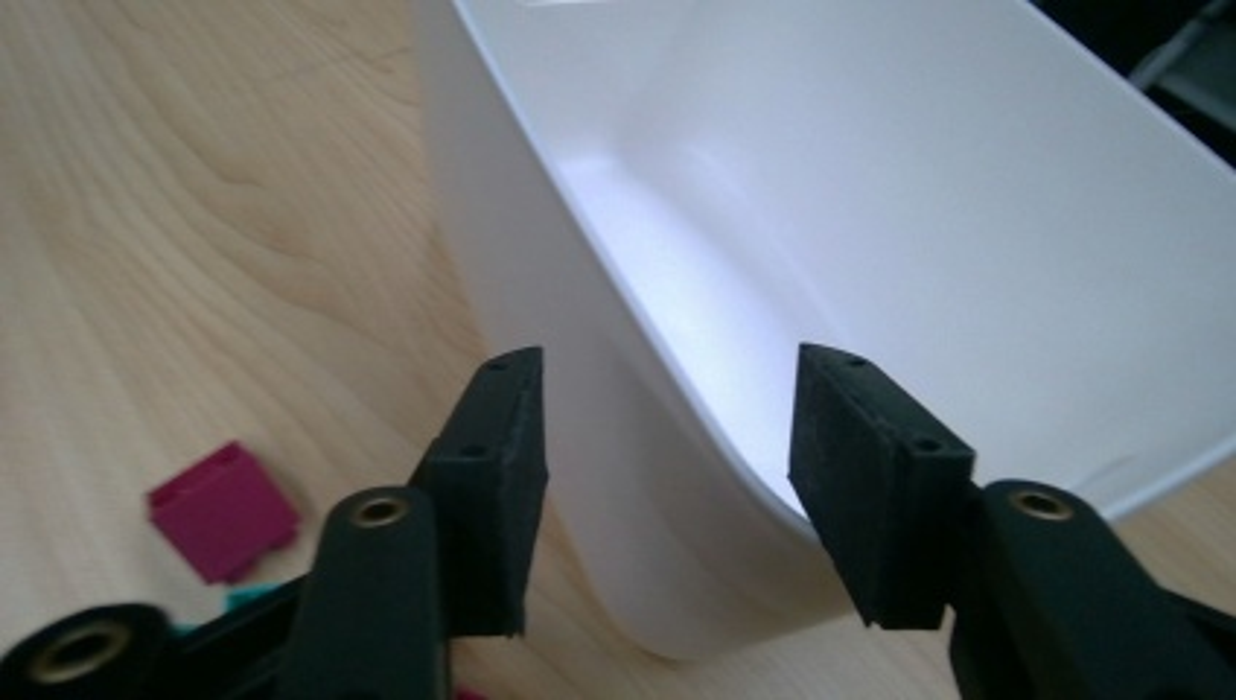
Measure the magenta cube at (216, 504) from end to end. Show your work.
Real span ≈ 3.9 cm
Endpoints: (188, 468), (260, 560)
Apparent span = √((260 - 188)² + (560 - 468)²) = 117 px
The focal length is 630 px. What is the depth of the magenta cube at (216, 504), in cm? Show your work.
Depth = focal length · real span / apparent span = 630 · 3.9 / 117 = 21.0 cm
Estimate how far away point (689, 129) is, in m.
0.330
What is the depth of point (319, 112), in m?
0.324
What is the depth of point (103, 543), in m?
0.202
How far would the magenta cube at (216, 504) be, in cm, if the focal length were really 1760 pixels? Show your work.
Depth = focal length · real span / apparent span = 1760 · 3.9 / 117 = 58.7 cm
